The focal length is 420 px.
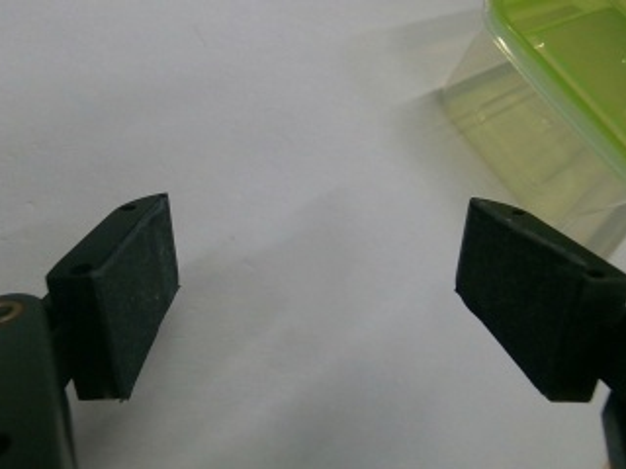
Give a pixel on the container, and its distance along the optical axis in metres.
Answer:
(597, 88), 0.172 metres

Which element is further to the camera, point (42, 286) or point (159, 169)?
point (159, 169)

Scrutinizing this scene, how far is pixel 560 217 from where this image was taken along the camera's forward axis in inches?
7.61

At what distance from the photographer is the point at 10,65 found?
12.4 cm

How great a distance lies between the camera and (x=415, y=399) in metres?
0.132

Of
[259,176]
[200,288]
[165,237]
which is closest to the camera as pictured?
[165,237]

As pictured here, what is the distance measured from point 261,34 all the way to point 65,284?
0.151 meters

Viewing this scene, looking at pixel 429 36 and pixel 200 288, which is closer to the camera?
pixel 200 288

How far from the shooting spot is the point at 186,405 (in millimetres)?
103

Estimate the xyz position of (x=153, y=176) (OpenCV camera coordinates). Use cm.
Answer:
(-4.9, -1.8, 12.8)

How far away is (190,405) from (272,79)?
0.125 meters

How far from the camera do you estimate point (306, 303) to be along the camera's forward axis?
0.130 metres

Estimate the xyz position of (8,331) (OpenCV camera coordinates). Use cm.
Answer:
(-4.4, 1.4, 5.8)

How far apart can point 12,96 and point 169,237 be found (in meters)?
0.075

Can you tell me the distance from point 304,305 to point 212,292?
0.094ft

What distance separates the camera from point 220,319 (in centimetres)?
11.6

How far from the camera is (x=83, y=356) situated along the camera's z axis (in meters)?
0.066

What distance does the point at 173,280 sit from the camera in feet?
0.328
